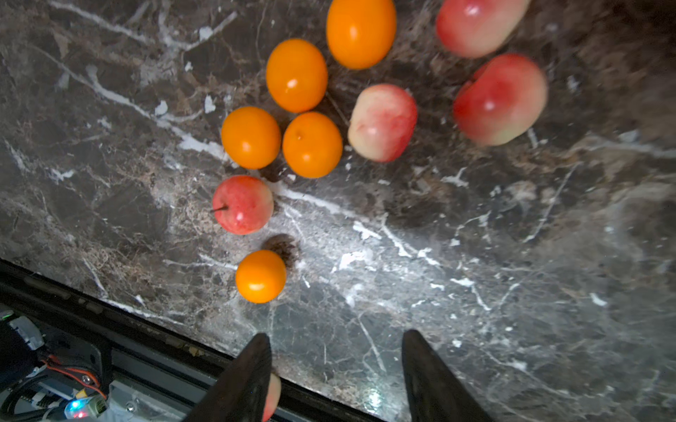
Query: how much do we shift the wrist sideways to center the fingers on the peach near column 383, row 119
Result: The side-to-side move that centers the gripper on the peach near column 383, row 119 is 0.020 meters to the right.
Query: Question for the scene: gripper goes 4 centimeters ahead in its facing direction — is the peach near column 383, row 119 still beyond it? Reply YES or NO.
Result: YES
